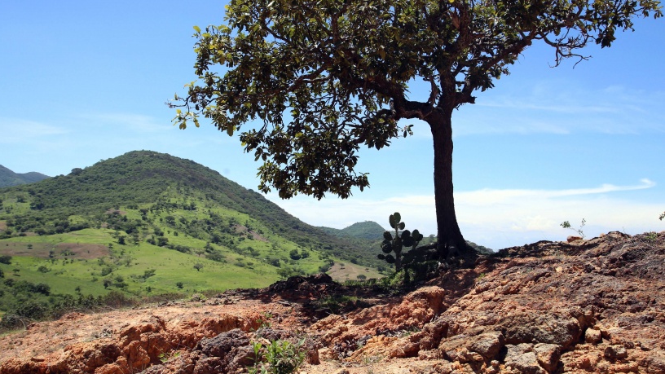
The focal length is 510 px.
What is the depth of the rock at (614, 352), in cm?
502.7
